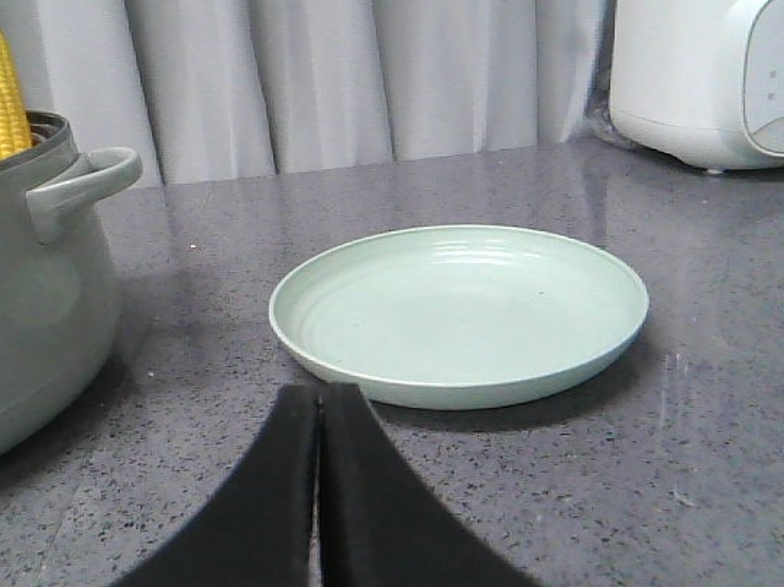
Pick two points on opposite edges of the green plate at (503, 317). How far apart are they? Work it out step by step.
True span ≈ 18.6 cm
Edge pixels: (268, 317), (645, 317)
Apparent span = 645 - 268 = 377 px
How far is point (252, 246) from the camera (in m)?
0.58
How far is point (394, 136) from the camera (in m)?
0.79
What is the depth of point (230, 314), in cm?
46.4
